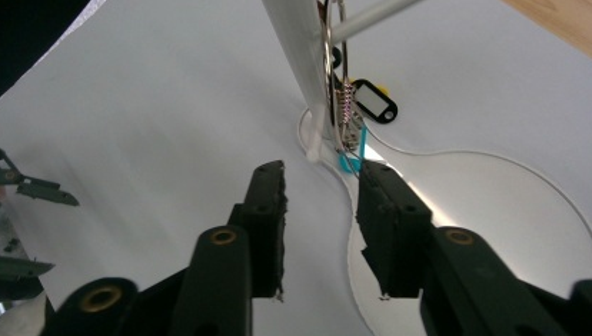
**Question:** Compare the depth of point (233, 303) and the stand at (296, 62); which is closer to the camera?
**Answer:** point (233, 303)

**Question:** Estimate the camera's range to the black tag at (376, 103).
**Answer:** ~273 mm

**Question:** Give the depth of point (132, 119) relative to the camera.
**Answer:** ~330 mm

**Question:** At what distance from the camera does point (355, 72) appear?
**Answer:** ~285 mm

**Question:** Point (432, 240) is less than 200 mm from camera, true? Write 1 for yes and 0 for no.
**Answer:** 1

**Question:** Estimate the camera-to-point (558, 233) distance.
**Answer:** ~214 mm

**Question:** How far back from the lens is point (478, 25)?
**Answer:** ~268 mm

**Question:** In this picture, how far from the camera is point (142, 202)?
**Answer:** ~308 mm

